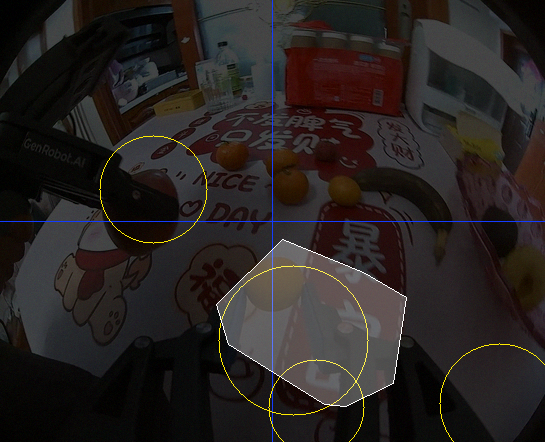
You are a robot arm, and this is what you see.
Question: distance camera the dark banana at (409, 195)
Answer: 8.3 inches.

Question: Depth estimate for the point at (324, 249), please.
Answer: 7.4 inches.

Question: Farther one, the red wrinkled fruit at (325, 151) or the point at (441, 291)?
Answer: The red wrinkled fruit at (325, 151).

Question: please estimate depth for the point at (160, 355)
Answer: 2.3 inches.

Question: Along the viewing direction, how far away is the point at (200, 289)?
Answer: 6.7 inches.

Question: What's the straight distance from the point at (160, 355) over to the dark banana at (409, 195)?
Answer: 10.6 inches.

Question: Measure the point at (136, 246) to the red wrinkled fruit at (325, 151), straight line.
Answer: 9.7 inches.

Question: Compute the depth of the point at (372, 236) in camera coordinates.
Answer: 7.6 inches.

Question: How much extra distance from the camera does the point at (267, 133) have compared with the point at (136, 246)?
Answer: 9.2 inches.

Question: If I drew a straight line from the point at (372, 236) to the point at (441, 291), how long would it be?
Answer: 3.7 inches.

